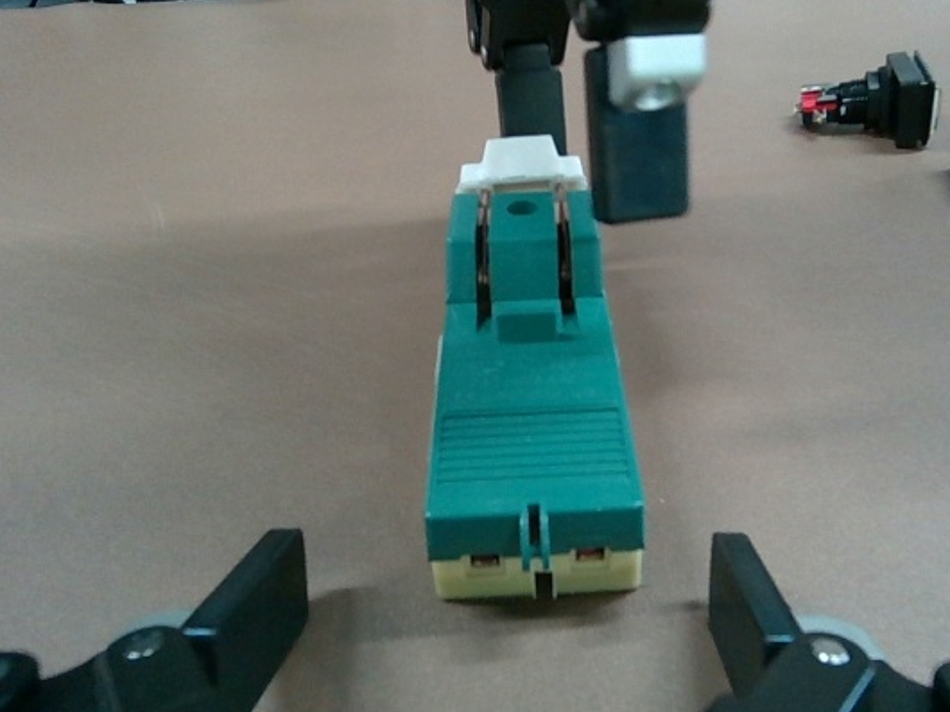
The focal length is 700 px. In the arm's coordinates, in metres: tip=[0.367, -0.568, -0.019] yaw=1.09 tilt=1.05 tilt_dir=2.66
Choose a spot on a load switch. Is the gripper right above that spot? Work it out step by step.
Load switch: pixel (531, 395)
Spot straight below the gripper: (506, 575)
Error right in the picture ≈ 0.007 m
Error up in the picture ≈ 0.019 m
Picture right, in the arm's axes = (cos(yaw), sin(yaw)) = (cos(1.09), sin(1.09)) = (0.462, 0.887)
Picture up, in the arm's axes = (-sin(yaw), cos(yaw)) = (-0.887, 0.462)
Move = error right × picture right + error up × picture up = 0.007 × (0.462, 0.887) + 0.019 × (-0.887, 0.462) = (-0.014, 0.015) m
Target = tip + move = (0.367, -0.568) + (-0.014, 0.015) = (0.353, -0.553) m
Distance to move = √((-0.014)² + 0.015²) = 0.021 m
Lined up (within 0.02 m)? 0.021 ≥ 0.02, so no
